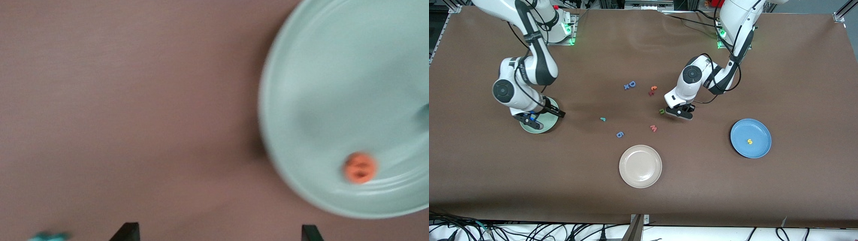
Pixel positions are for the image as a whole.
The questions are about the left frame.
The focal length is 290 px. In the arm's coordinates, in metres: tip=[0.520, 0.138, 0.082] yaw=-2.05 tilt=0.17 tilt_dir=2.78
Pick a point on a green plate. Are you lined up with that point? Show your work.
Green plate: pixel (338, 35)
Spot straight below the gripper: (226, 167)
Offset right in the picture ≈ 0.086 m
Offset up in the picture ≈ 0.107 m
Picture right, in the arm's axes = (cos(yaw), sin(yaw)) = (cos(-2.05), sin(-2.05)) = (-0.461, -0.887)
Picture up, in the arm's axes = (-sin(yaw), cos(yaw)) = (0.887, -0.461)
Move = offset right · picture right + offset up · picture up = 0.086 · (-0.461, -0.887) + 0.107 · (0.887, -0.461) = (0.055, -0.126) m
New position = tip + move = (0.520, 0.138) + (0.055, -0.126) = (0.575, 0.012) m
Distance to move = √(0.055² + (-0.126)²) = 0.137 m
Lined up (within 0.02 m)? 0.137 ≥ 0.02, so no
